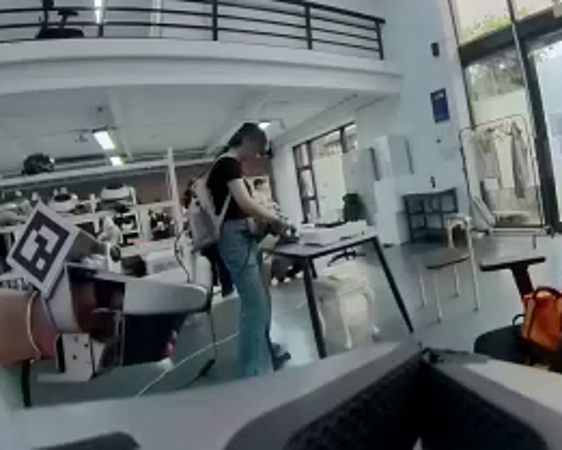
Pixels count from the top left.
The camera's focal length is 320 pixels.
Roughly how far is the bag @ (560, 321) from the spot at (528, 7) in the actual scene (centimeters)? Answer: 405.1 centimeters or so.
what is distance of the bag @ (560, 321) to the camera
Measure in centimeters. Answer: Approximately 61.2 centimeters.
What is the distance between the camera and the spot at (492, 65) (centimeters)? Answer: It's about 323.1 centimeters away.
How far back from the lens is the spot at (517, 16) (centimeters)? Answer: Around 270.2 centimeters.
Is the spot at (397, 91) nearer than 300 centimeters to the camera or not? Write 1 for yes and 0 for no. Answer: 0
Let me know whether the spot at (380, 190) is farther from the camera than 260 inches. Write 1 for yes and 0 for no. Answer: 0
